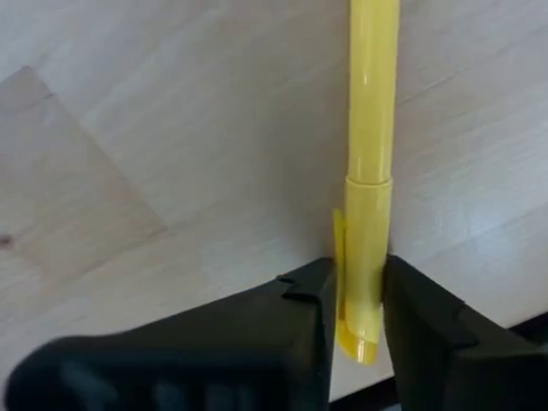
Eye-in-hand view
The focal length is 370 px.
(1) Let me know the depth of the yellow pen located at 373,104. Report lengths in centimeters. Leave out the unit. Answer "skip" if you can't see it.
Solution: 8.4
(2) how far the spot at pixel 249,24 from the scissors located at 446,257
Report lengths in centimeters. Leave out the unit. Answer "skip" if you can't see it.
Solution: skip
